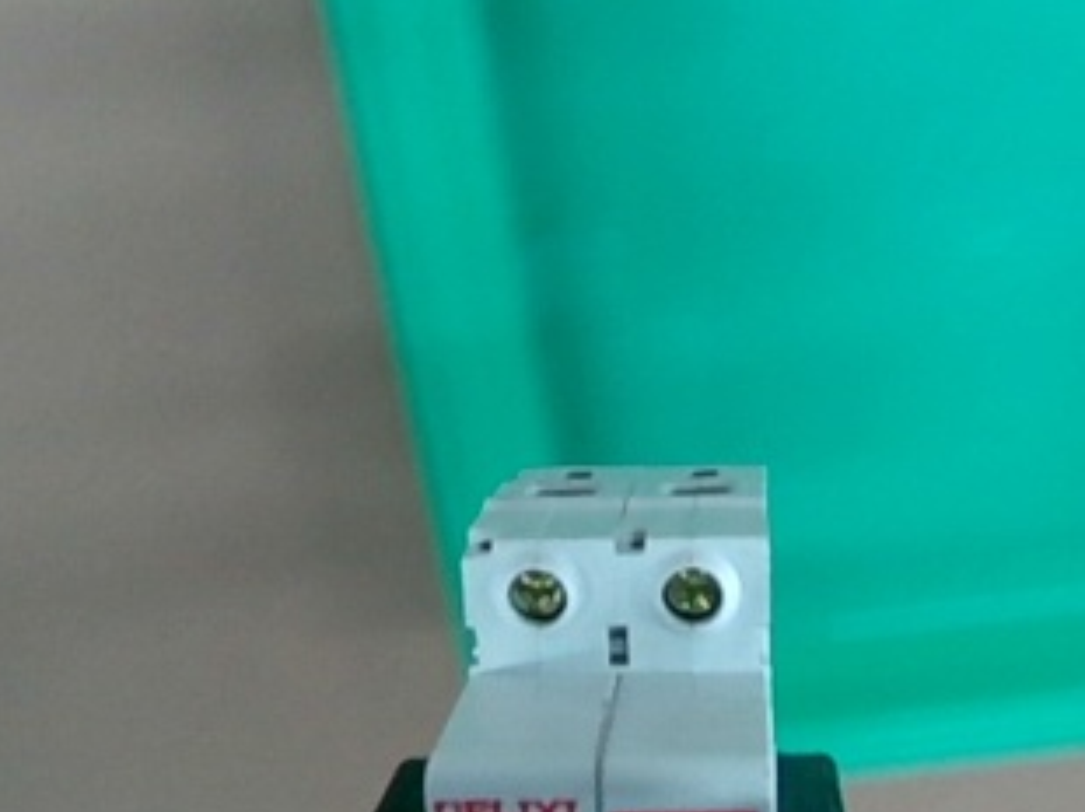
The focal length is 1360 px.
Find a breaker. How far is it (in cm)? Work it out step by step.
Position in the image: (603, 768)
Edge pixels: (428, 798), (775, 787)
Apparent size = √((775 - 428)² + (798 - 787)²) = 347 px
True size ≈ 3.6 cm
Depth = focal length × true size / apparent size = 1360 × 3.6 / 347 = 14.1 cm
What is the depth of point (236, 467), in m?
0.335
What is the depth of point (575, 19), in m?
0.301
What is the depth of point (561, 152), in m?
0.311
